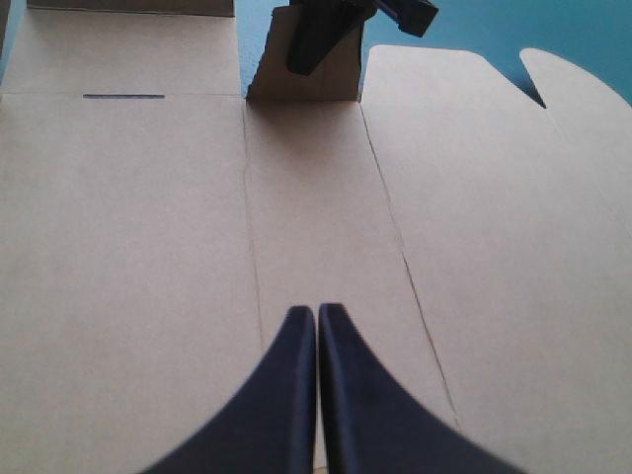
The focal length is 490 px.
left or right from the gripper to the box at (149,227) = left
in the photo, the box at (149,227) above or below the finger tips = above
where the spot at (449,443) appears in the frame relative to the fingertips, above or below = below
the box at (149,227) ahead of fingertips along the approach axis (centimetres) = 21.2
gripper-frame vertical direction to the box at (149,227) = down
